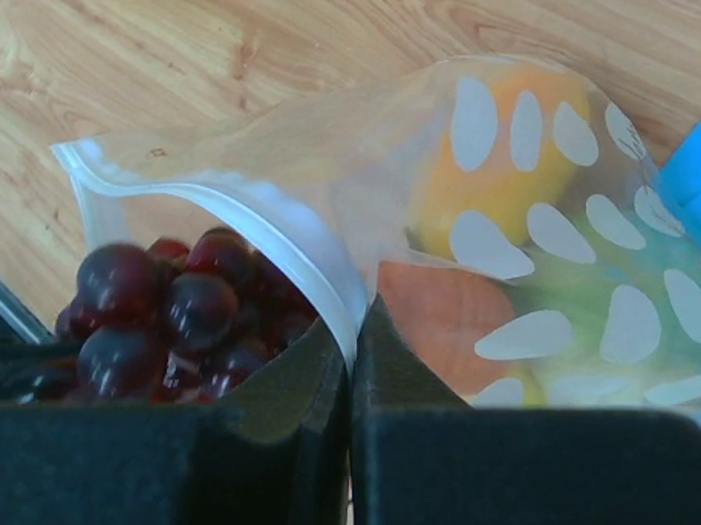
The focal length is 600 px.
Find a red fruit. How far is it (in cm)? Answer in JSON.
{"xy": [118, 279], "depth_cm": 13.0}
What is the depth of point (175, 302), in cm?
13.4
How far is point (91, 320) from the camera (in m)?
0.13
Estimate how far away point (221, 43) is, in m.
0.44
